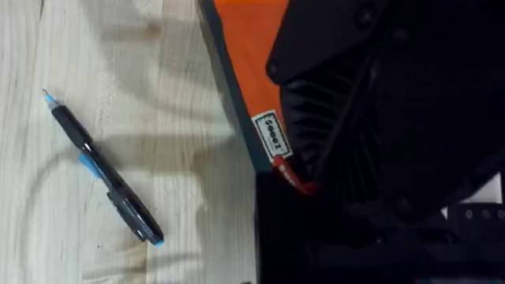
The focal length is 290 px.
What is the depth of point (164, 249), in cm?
23.0
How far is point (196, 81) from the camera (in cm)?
25.0
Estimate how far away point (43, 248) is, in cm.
21.2
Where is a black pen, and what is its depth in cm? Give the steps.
Location: (102, 167)
Endpoints: (42, 90), (158, 245)
Span in pixels = √((158 - 42)² + (245 - 90)²) = 194 px
Real span ≈ 15.0 cm
Depth = focal length · real span / span in pixels = 290 · 15.0 / 194 = 22.4 cm
